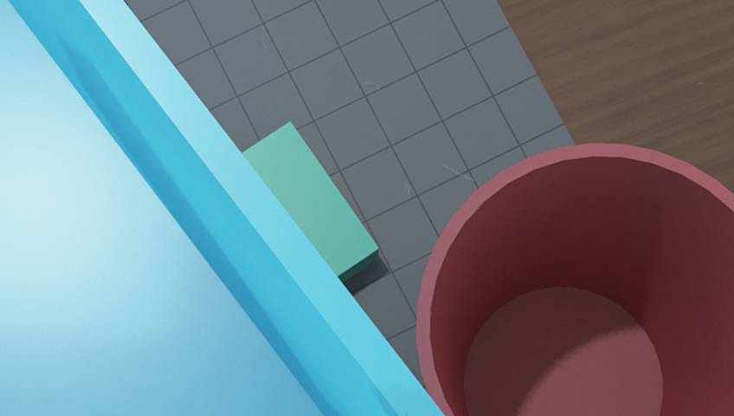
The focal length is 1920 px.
### Which is at less depth: the spot at [486, 321] or the spot at [427, 358]?
The spot at [427, 358].

### From where this photo was taken, how far away is the spot at [182, 322]? A rough figure will do.
51 centimeters.

### distance camera the spot at [485, 113]
A rough figure will do.
53 centimeters.

